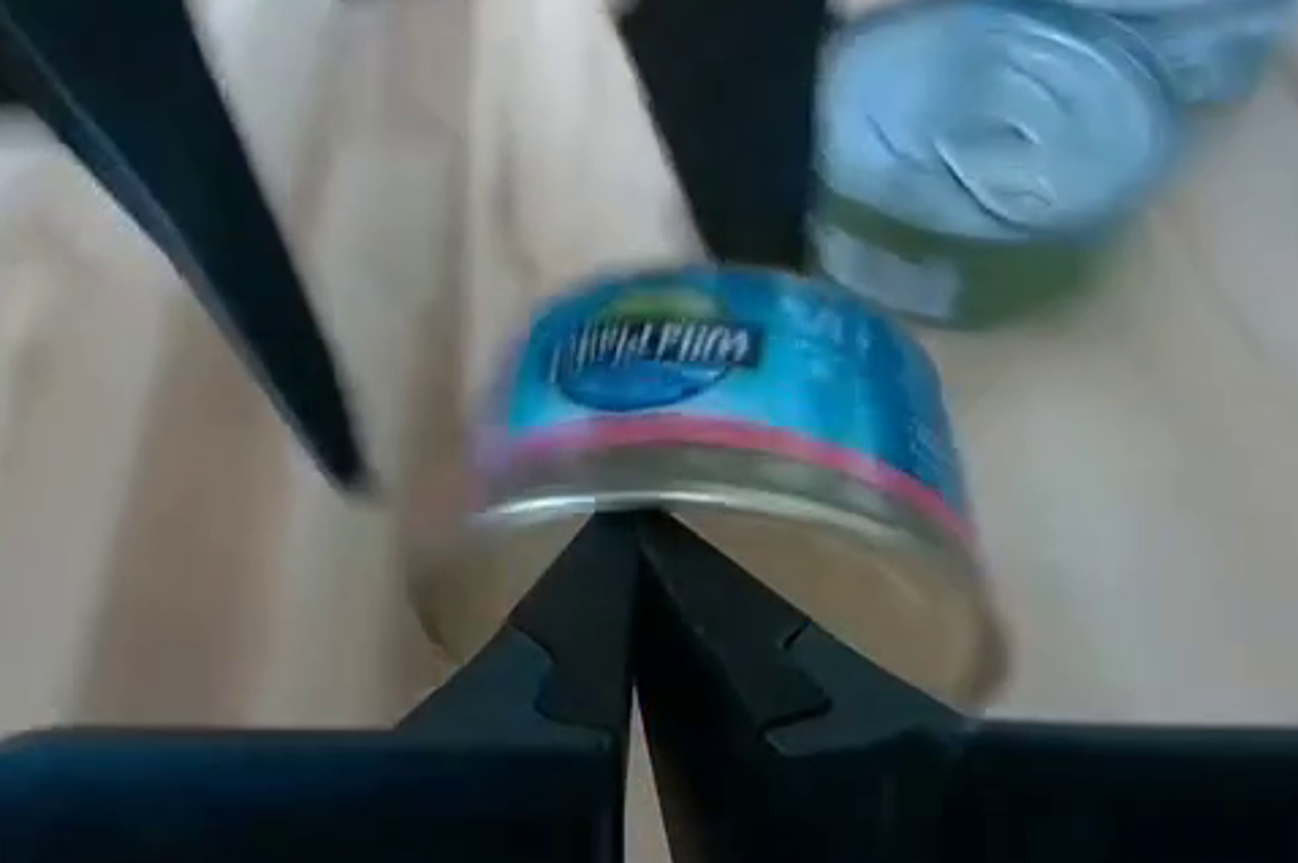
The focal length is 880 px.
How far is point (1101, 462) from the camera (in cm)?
18.2
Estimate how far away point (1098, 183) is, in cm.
18.3
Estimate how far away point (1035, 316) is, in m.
0.200
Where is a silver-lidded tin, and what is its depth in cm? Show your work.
Location: (718, 394)
Edge pixels: (478, 450), (964, 497)
Size in pixels = sqrt((964 - 478)**2 + (497 - 450)**2) = 488 px
Actual size ~ 6.2 cm
Depth = focal length * actual size / size in pixels = 880 * 6.2 / 488 = 11.2 cm
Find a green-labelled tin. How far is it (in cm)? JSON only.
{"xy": [1000, 131], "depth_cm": 19.8}
